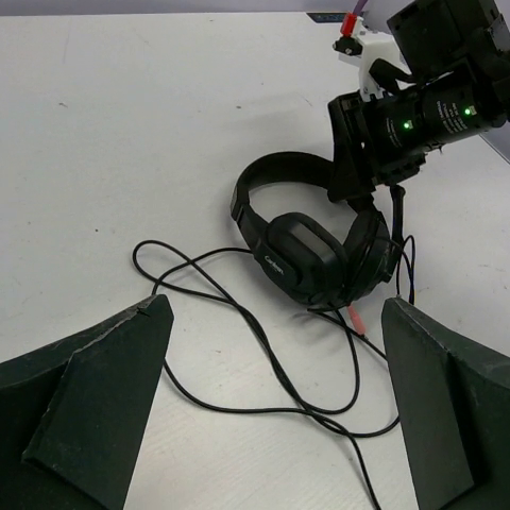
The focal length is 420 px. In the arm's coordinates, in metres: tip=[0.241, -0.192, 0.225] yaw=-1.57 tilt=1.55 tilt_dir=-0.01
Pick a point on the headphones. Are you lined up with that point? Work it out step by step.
Headphones: at (313, 256)
Where the gripper would land, going straight down: (193, 447)
Gap right in the image ≈ 0.069 m
Gap up in the image ≈ 0.140 m
Image right, in the arm's axes = (cos(yaw), sin(yaw)) = (cos(-1.57), sin(-1.57)) = (0.001, -1.000)
Image up, in the arm's axes = (-sin(yaw), cos(yaw)) = (1.000, 0.001)
Move = gap right * image right + gap up * image up = 0.069 * (0.001, -1.000) + 0.140 * (1.000, 0.001) = (0.140, -0.069) m
Target = tip + move = (0.241, -0.192) + (0.140, -0.069) = (0.381, -0.261) m
Distance to move = sqrt(0.140^2 + (-0.069)^2) = 0.156 m
Lined up (within 0.02 m)? 0.156 >= 0.02, so no
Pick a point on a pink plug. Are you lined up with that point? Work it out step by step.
Pink plug: at (357, 318)
Where the gripper would land, going straight down: (193, 447)
Gap right in the image ≈ 0.139 m
Gap up in the image ≈ 0.128 m
Image right, in the arm's axes = (cos(yaw), sin(yaw)) = (cos(-1.57), sin(-1.57)) = (0.001, -1.000)
Image up, in the arm's axes = (-sin(yaw), cos(yaw)) = (1.000, 0.001)
Move = gap right * image right + gap up * image up = 0.139 * (0.001, -1.000) + 0.128 * (1.000, 0.001) = (0.128, -0.139) m
Target = tip + move = (0.241, -0.192) + (0.128, -0.139) = (0.369, -0.331) m
Distance to move = sqrt(0.128^2 + (-0.139)^2) = 0.189 m
Lined up (within 0.02 m)? 0.189 >= 0.02, so no
